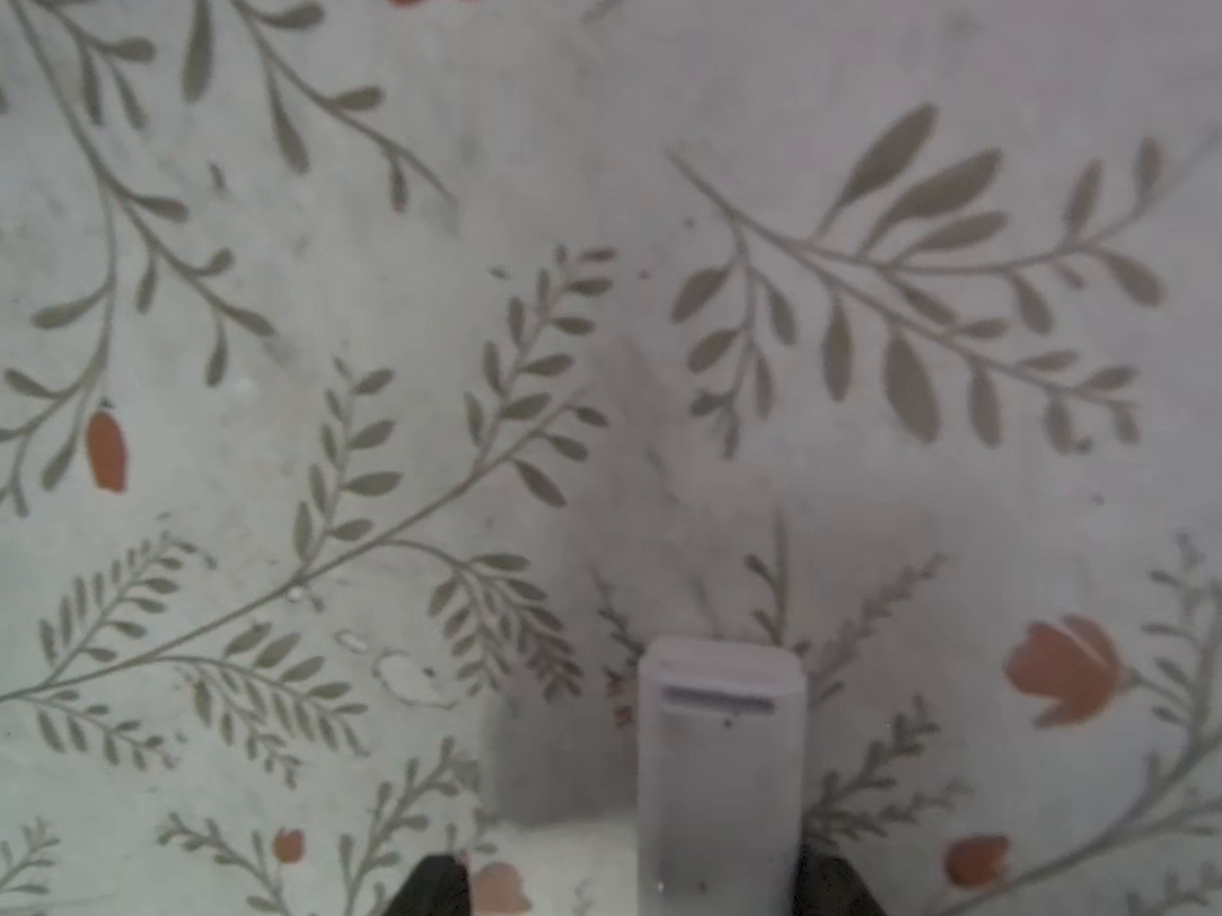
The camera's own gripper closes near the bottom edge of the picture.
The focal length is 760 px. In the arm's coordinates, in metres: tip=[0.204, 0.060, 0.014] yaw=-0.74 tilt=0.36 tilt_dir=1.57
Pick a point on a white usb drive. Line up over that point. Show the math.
White usb drive: at (717, 820)
Going straight down, the gripper lands at: (635, 906)
Offset right in the image ≈ 0.010 m
Offset up in the image ≈ 0.013 m
Image right, in the arm's axes = (cos(yaw), sin(yaw)) = (cos(-0.74), sin(-0.74)) = (0.738, -0.674)
Image up, in the arm's axes = (-sin(yaw), cos(yaw)) = (0.674, 0.738)
Move = offset right * image right + offset up * image up = 0.010 * (0.738, -0.674) + 0.013 * (0.674, 0.738) = (0.016, 0.003) m
Target = tip + move = (0.204, 0.060) + (0.016, 0.003) = (0.220, 0.063) m
Length of the move = sqrt(0.016^2 + 0.003^2) = 0.016 m
Lined up before the move (within 0.02 m)? 0.016 < 0.02, so yes
